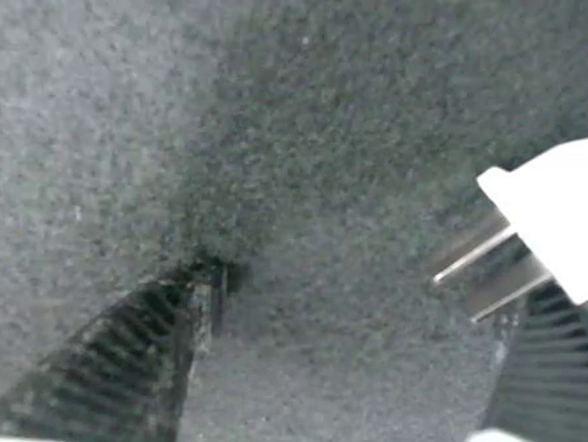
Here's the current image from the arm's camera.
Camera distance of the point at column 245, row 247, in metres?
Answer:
0.112
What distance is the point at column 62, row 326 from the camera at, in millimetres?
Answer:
126
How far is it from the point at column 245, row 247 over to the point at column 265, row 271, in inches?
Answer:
0.3
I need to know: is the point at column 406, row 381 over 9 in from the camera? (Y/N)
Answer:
N
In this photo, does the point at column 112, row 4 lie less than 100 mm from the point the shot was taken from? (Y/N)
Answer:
Y
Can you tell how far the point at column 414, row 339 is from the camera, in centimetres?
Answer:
12.7
